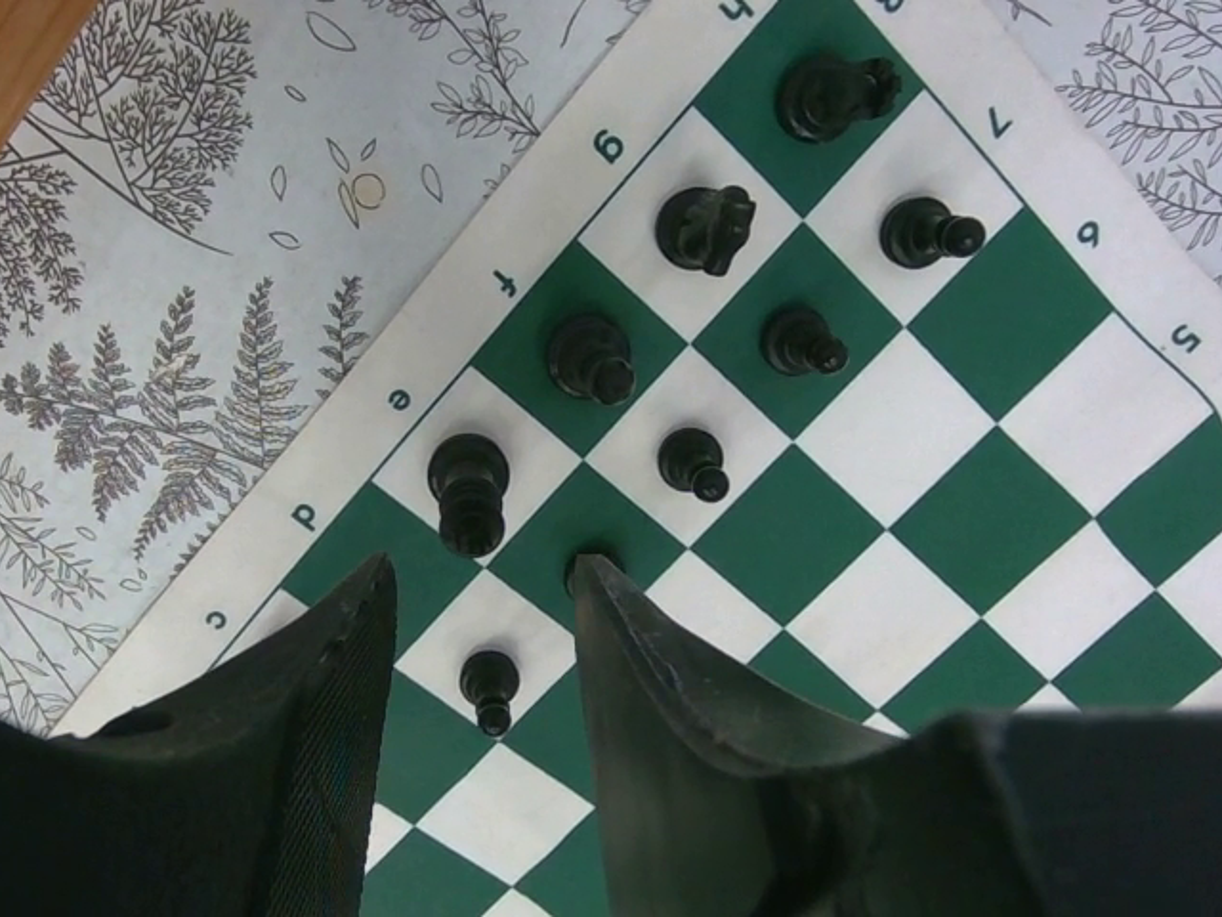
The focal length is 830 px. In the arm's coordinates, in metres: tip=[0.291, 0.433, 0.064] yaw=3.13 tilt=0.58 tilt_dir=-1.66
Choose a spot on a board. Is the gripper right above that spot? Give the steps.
Board: at (997, 533)
Going straight down, the gripper lands at: (483, 536)
Offset right in the image ~ 0.135 m
Offset up in the image ~ -0.019 m
Image right, in the arm's axes = (cos(yaw), sin(yaw)) = (cos(3.13), sin(3.13)) = (-1.000, 0.012)
Image up, in the arm's axes = (-sin(yaw), cos(yaw)) = (-0.012, -1.000)
Move = offset right * image right + offset up * image up = 0.135 * (-1.000, 0.012) + (-0.019) * (-0.012, -1.000) = (-0.135, 0.021) m
Goal = tip + move = (0.291, 0.433) + (-0.135, 0.021) = (0.156, 0.454) m
Length of the move = sqrt((-0.135)**2 + 0.021**2) = 0.137 m
Lined up (within 0.02 m)? 0.137 >= 0.02, so no
